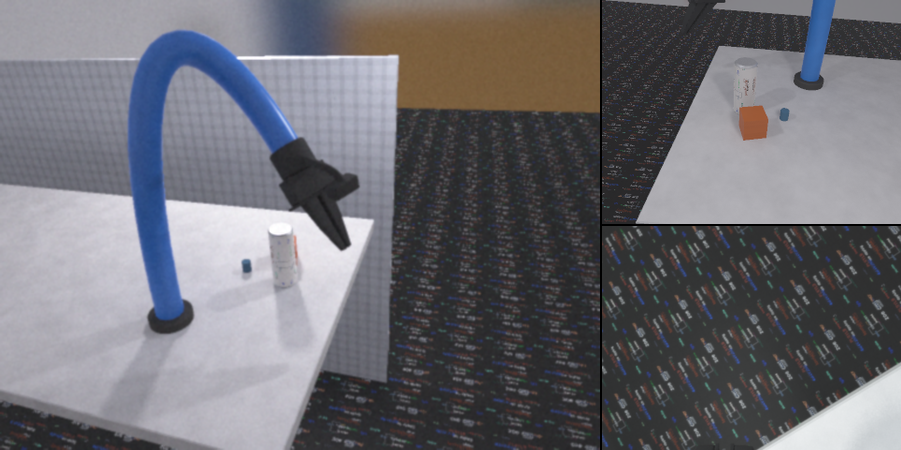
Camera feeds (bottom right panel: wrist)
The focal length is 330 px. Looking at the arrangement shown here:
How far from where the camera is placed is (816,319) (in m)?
1.182

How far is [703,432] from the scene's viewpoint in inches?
46.41

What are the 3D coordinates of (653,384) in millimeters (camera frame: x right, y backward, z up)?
(-374, -1233, -178)

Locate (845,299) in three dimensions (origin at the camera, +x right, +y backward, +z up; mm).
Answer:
(338, -1178, 137)

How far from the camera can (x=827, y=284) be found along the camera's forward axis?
1.195 meters

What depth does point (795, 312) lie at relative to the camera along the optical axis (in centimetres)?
119.6

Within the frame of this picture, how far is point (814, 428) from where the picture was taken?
0.271 m

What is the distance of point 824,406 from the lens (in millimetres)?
1132

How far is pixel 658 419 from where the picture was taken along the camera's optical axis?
3.968 feet

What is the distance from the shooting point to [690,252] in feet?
4.233

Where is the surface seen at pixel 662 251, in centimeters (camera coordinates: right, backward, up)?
(-34.9, -130.7, 33.7)

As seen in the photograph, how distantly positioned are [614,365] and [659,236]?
0.538m

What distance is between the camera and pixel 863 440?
0.866 feet
